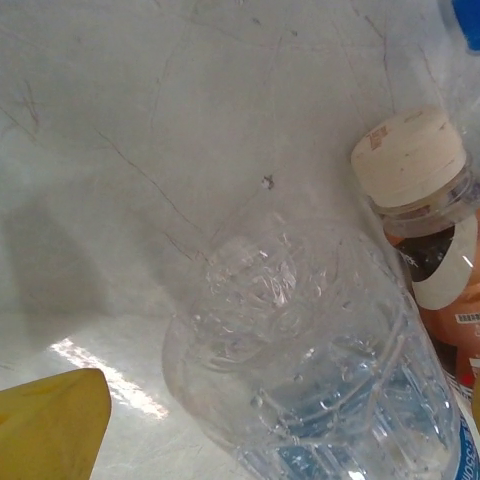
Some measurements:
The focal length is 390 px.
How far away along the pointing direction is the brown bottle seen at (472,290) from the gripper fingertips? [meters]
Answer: Approximately 0.036 m.
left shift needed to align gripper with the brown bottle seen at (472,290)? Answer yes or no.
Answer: No
